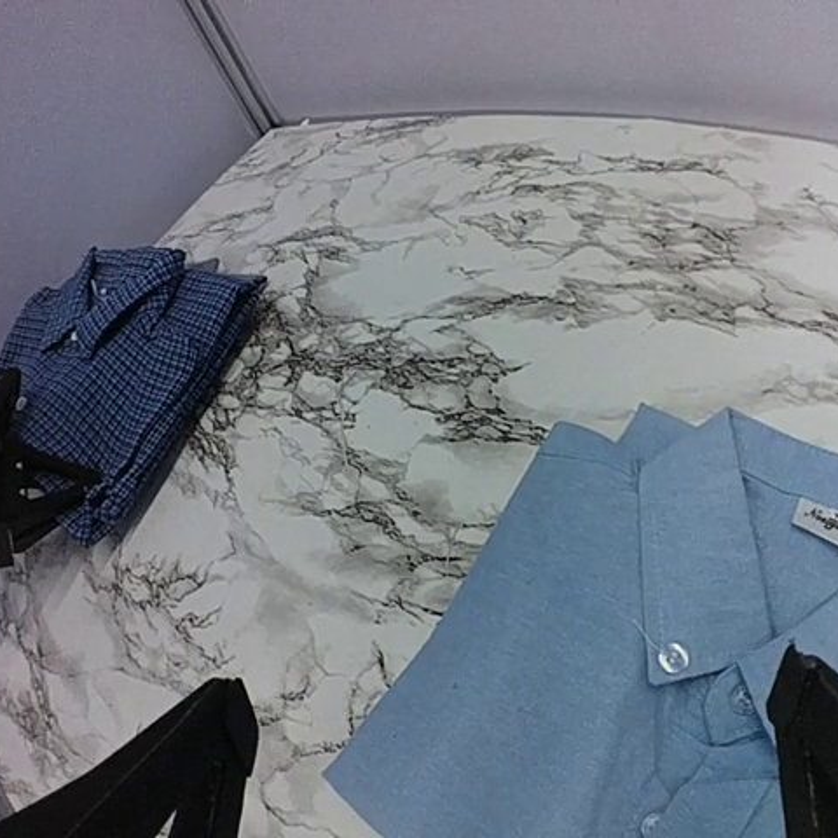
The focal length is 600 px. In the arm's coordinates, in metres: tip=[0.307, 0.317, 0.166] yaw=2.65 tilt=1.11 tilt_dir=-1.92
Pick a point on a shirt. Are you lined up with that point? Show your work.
Shirt: pixel (585, 693)
Where the gripper would land if lowered straight down: (591, 756)
Error right in the image ≈ -0.001 m
Error up in the image ≈ 0.025 m
Image right, in the arm's axes = (cos(yaw), sin(yaw)) = (cos(2.65), sin(2.65)) = (-0.882, 0.472)
Image up, in the arm's axes = (-sin(yaw), cos(yaw)) = (-0.472, -0.882)
Move = error right * image right + error up * image up = -0.001 * (-0.882, 0.472) + 0.025 * (-0.472, -0.882) = (-0.011, -0.023) m
Target = tip + move = (0.307, 0.317) + (-0.011, -0.023) = (0.296, 0.294) m
Length of the move = sqrt((-0.011)^2 + (-0.023)^2) = 0.025 m
Lined up (within 0.02 m)? 0.025 >= 0.02, so no
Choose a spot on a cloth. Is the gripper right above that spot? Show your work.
Cloth: pixel (119, 350)
Where the gripper would land if lowered straight down: (591, 756)
Error right in the image ≈ -0.319 m
Error up in the image ≈ 0.259 m
Image right, in the arm's axes = (cos(yaw), sin(yaw)) = (cos(2.65), sin(2.65)) = (-0.882, 0.472)
Image up, in the arm's axes = (-sin(yaw), cos(yaw)) = (-0.472, -0.882)
Move = error right * image right + error up * image up = -0.319 * (-0.882, 0.472) + 0.259 * (-0.472, -0.882) = (0.159, -0.379) m
Target = tip + move = (0.307, 0.317) + (0.159, -0.379) = (0.466, -0.062) m
Length of the move = sqrt(0.159^2 + (-0.379)^2) = 0.411 m
Lined up (within 0.02 m)? 0.411 >= 0.02, so no
